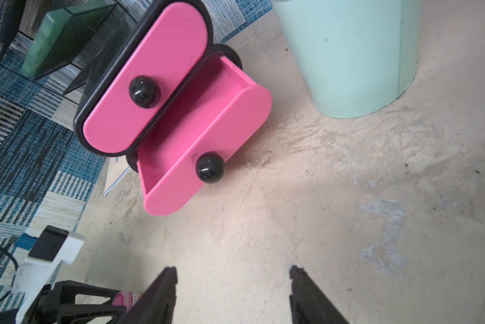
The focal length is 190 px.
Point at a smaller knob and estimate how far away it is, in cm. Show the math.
Position in the image: (210, 165)
Edges: (195, 168), (224, 168)
Span in pixels = 224 - 195 = 29 px
Actual span ≈ 2.8 cm
Distance = focal length * actual span / span in pixels = 190 * 2.8 / 29 = 18.3 cm
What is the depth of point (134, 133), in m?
0.236
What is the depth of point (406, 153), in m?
0.177
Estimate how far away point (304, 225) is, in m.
0.205
